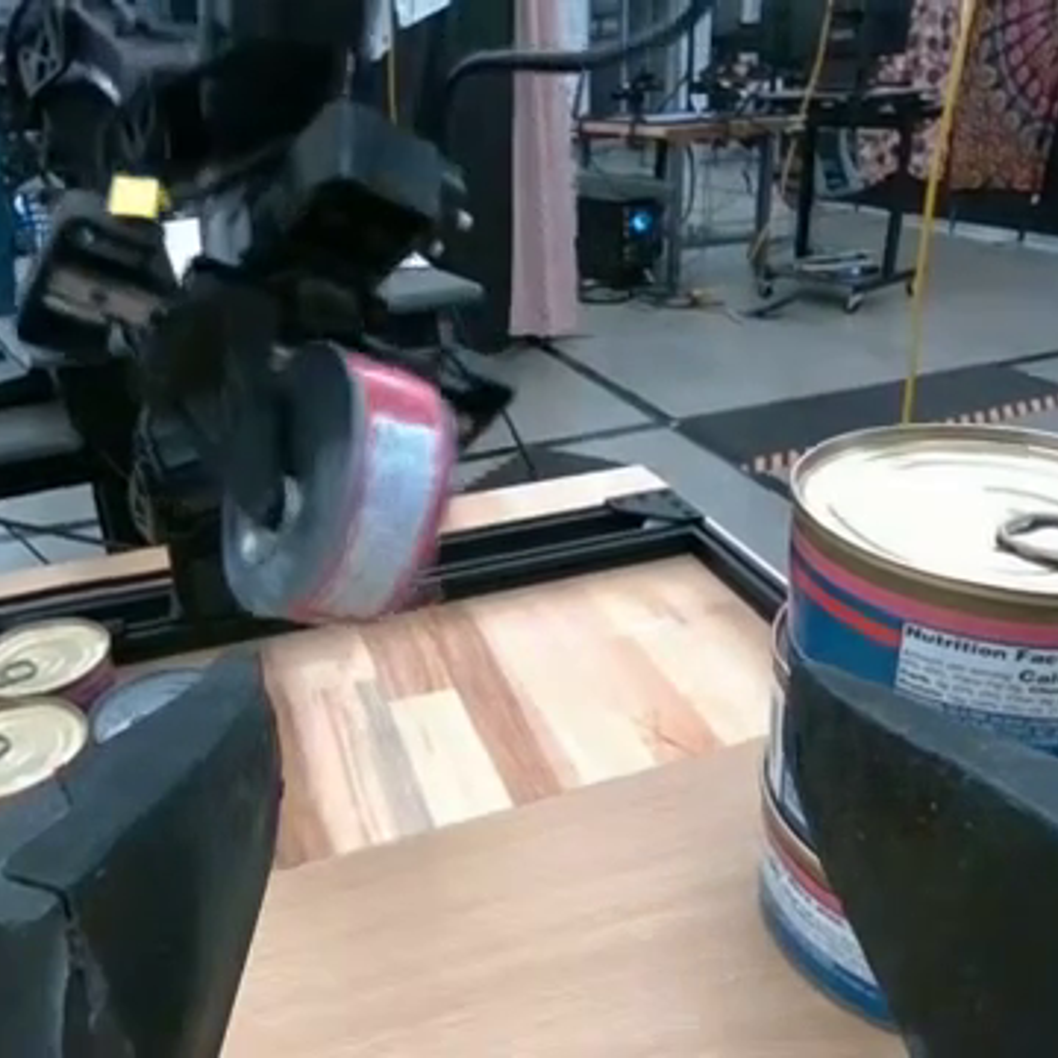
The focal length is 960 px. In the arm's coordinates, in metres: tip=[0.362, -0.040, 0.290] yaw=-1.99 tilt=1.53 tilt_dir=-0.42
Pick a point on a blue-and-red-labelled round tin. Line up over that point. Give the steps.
Blue-and-red-labelled round tin: at (1018, 559)
Where the gripper would land: below the picture
Error right in the picture ≈ 0.097 m
Error up in the picture ≈ 0.073 m
Picture right, in the arm's axes = (cos(yaw), sin(yaw)) = (cos(-1.99), sin(-1.99)) = (-0.407, -0.913)
Picture up, in the arm's axes = (-sin(yaw), cos(yaw)) = (0.913, -0.407)
Move = error right × picture right + error up × picture up = 0.097 × (-0.407, -0.913) + 0.073 × (0.913, -0.407) = (0.027, -0.118) m
New position = tip + move = (0.362, -0.040) + (0.027, -0.118) = (0.389, -0.158) m
Distance to move = √(0.027² + (-0.118)²) = 0.121 m
Lined up before the move (within 0.02 m)? 0.121 ≥ 0.02, so no
